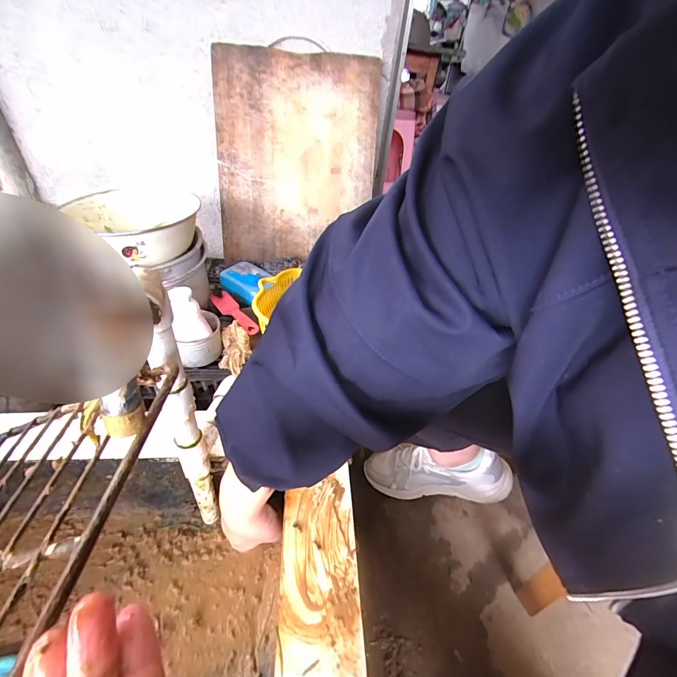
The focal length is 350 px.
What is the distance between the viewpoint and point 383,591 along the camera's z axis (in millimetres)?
581

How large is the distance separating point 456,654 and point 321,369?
558 mm

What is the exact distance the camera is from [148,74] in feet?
2.137

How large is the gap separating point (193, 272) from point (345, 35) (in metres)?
0.497

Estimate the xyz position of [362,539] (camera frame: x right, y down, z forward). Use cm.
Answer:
(4.5, 36.7, 64.7)

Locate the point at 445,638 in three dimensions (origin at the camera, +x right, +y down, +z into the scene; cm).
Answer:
(16.3, 45.5, 53.7)

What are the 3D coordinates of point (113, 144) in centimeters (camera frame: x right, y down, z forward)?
(-53.7, -46.2, 84.4)

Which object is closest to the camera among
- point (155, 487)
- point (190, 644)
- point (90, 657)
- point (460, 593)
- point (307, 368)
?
point (90, 657)

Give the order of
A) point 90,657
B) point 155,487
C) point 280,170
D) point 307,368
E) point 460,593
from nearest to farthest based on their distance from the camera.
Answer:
point 90,657 → point 307,368 → point 155,487 → point 460,593 → point 280,170

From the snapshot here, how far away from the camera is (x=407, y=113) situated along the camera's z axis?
5.135 feet

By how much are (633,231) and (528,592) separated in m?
0.642

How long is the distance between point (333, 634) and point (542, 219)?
1.260 ft

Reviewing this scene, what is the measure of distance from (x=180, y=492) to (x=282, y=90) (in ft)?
2.231

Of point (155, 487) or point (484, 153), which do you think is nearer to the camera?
point (484, 153)

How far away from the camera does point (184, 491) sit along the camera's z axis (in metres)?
0.508

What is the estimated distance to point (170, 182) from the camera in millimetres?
978

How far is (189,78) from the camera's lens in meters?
0.615

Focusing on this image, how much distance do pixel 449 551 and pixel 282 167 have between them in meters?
0.772

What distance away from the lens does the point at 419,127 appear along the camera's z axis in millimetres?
1678

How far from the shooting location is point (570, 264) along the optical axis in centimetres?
14.6

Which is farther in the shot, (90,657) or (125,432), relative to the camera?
(125,432)

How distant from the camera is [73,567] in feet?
0.502

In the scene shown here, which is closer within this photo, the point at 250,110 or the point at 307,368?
the point at 307,368
